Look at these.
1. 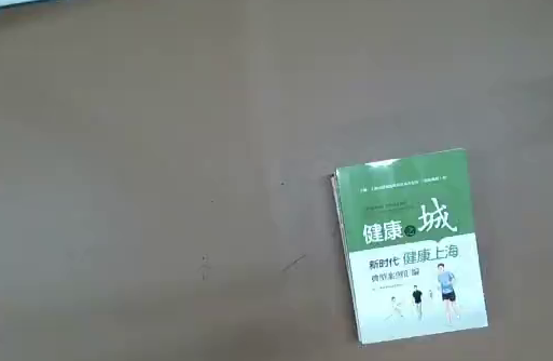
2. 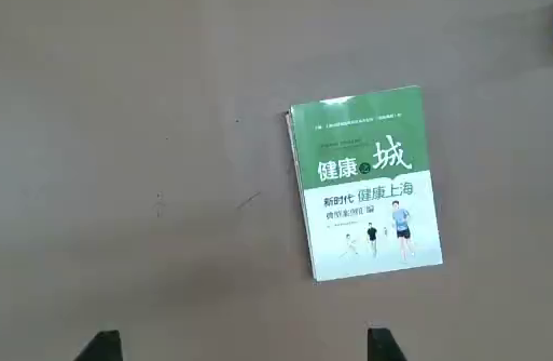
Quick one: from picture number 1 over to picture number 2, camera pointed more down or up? down
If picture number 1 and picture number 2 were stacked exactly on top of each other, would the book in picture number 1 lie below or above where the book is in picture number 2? below
